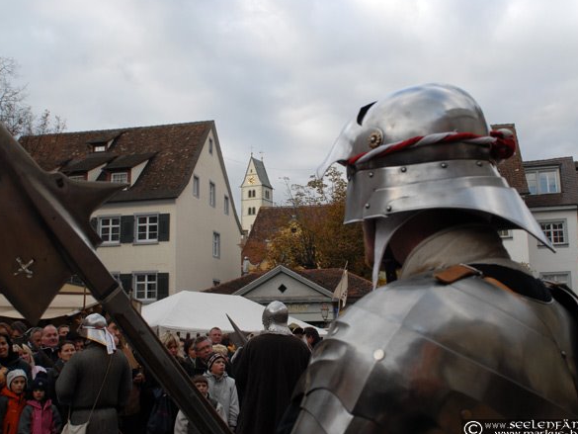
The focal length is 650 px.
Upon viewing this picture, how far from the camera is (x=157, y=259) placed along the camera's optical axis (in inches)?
1332

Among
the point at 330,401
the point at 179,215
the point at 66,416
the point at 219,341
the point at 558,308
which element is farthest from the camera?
the point at 179,215

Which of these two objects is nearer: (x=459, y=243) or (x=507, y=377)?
(x=507, y=377)

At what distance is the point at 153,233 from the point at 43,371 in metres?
27.2

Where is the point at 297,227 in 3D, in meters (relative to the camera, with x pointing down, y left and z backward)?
(0.64, -0.52, -38.47)

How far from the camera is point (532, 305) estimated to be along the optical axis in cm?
178

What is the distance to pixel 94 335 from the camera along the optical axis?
6868mm

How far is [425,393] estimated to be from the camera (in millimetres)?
1529

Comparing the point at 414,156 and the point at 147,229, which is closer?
the point at 414,156

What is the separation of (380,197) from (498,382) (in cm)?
70

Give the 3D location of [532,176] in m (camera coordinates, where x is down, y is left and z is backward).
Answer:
(-2.50, -15.00, -40.35)

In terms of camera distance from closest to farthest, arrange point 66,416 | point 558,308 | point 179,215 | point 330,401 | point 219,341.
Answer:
point 330,401, point 558,308, point 66,416, point 219,341, point 179,215

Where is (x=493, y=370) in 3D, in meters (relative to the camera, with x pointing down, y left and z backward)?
(0.37, -0.49, -1.58)

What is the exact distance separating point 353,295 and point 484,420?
27.3 meters

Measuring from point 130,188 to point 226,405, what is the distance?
28757mm

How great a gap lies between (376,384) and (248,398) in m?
4.66

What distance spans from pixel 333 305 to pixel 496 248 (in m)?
26.4

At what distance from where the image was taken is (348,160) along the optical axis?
2192mm

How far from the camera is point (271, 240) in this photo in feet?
134

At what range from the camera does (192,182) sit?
35644 millimetres

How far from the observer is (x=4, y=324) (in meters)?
7.33

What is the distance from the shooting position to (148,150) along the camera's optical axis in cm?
3772

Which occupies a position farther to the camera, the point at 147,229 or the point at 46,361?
the point at 147,229
